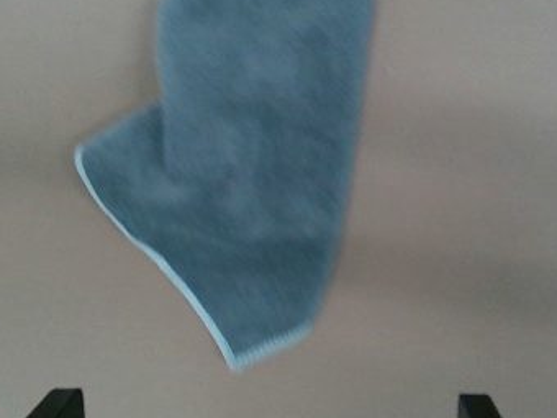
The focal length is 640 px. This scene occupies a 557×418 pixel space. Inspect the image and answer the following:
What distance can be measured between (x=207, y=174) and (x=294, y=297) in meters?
0.108

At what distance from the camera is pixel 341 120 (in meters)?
0.386

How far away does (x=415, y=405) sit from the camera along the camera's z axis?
463 mm

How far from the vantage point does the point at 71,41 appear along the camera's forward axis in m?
0.384

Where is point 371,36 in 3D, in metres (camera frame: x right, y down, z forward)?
(0.056, -0.104, 0.375)

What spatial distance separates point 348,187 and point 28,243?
0.214m

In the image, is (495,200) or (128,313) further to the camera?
(128,313)

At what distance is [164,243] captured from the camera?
0.420 metres

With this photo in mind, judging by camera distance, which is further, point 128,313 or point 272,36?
point 128,313

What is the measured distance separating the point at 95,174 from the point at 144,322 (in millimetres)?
114

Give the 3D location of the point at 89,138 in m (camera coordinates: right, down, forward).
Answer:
(-0.118, -0.045, 0.404)

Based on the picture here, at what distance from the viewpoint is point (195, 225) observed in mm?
408

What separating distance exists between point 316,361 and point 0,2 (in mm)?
308

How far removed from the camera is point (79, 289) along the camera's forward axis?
44.0cm

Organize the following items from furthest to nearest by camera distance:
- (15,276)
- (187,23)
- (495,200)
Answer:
(15,276)
(495,200)
(187,23)

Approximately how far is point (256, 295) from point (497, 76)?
21.2cm

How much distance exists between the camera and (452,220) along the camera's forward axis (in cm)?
41.3

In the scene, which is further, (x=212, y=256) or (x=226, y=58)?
(x=212, y=256)

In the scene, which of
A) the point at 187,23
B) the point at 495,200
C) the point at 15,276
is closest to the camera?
the point at 187,23

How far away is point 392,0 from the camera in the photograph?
36.6 centimetres

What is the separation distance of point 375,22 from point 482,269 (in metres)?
0.180

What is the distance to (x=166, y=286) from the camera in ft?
1.435

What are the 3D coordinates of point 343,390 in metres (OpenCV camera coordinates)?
(0.047, 0.130, 0.460)
